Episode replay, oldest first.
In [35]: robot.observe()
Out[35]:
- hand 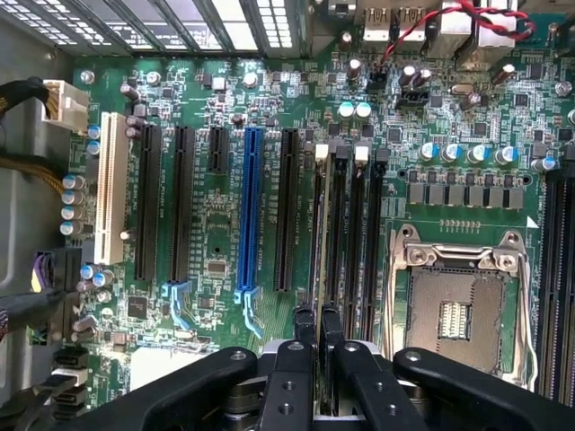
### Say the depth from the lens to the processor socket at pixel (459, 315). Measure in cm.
Approx. 19.2 cm

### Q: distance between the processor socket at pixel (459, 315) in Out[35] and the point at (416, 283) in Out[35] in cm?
Approx. 2.9 cm

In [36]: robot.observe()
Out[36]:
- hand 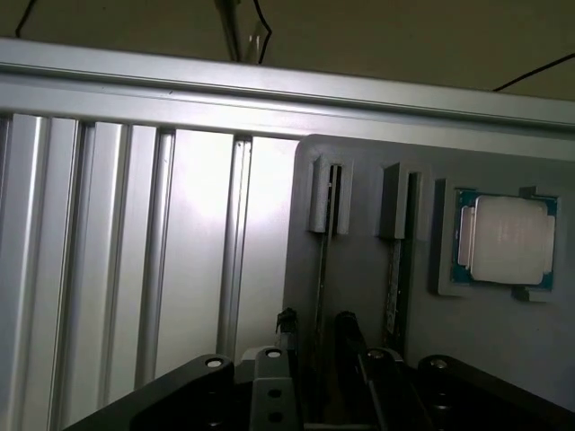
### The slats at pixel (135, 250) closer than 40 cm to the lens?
Yep

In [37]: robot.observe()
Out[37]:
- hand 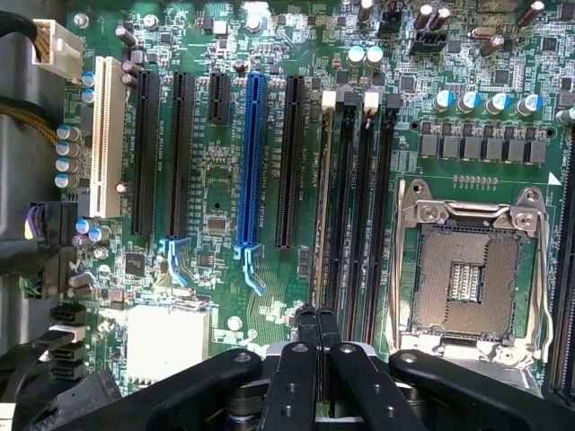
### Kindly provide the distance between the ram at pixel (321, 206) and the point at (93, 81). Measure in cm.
Approx. 14.2 cm

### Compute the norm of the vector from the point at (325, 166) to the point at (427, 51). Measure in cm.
Approx. 7.8 cm

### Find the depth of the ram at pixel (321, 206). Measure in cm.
Approx. 18.7 cm

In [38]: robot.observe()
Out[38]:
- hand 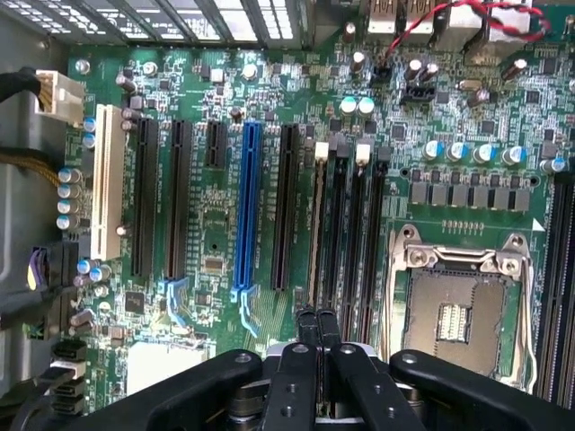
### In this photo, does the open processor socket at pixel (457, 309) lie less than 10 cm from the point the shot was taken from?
Nope

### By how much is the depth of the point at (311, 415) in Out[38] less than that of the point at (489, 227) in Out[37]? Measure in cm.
10.7 cm

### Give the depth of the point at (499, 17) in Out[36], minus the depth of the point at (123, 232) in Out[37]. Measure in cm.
86.8 cm

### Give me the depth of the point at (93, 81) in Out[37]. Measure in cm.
Approx. 19.2 cm

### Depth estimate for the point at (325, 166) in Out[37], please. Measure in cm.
Approx. 18.4 cm

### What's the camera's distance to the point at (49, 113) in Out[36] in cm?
Approx. 17.5 cm

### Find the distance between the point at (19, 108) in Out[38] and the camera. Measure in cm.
Approx. 18.7 cm

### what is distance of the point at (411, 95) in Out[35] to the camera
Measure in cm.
Approx. 18.8 cm

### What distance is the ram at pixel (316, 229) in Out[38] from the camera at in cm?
Approx. 19.4 cm

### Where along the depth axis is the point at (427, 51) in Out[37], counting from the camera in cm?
Approx. 17.9 cm

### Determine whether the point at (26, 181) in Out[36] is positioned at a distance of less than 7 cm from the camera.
Nope

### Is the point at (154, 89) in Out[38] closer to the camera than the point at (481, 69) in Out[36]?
Yep

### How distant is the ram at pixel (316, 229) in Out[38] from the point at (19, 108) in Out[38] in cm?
Approx. 17.3 cm

